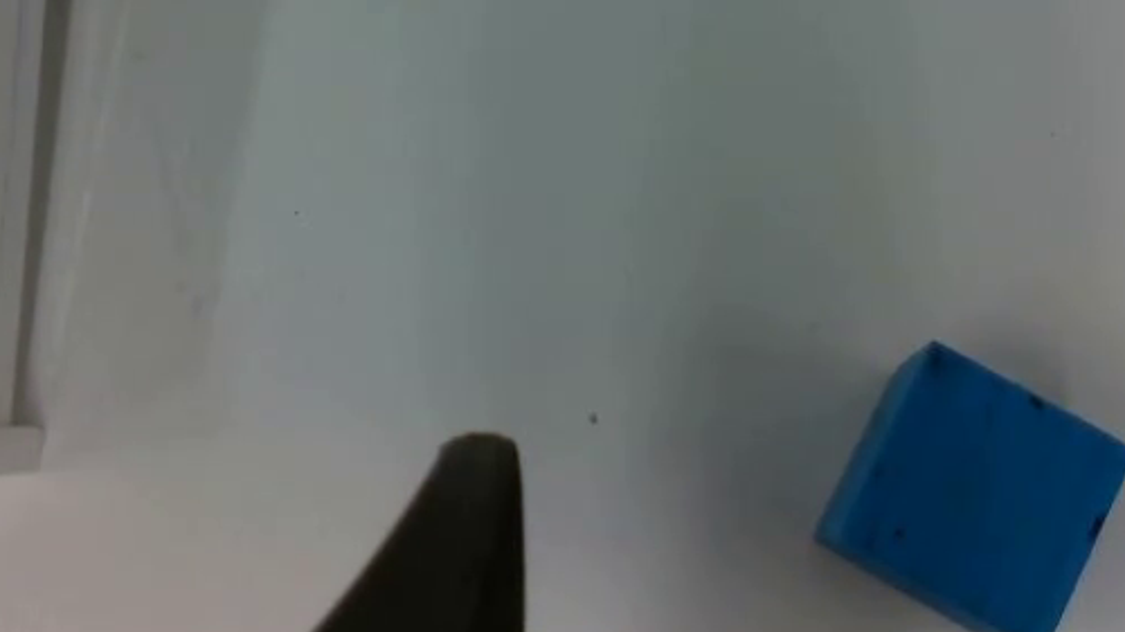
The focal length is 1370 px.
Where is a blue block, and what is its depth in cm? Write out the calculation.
Position in the image: (975, 522)
Opposite edges: (923, 603), (1029, 392)
Size in the image = √((1029 - 923)² + (603 - 392)²) = 236 px
True size ≈ 5.2 cm
Depth = focal length × true size / size in the image = 1370 × 5.2 / 236 = 30.2 cm
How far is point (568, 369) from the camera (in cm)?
36.6
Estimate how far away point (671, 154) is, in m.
0.383
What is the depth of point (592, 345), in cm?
36.8
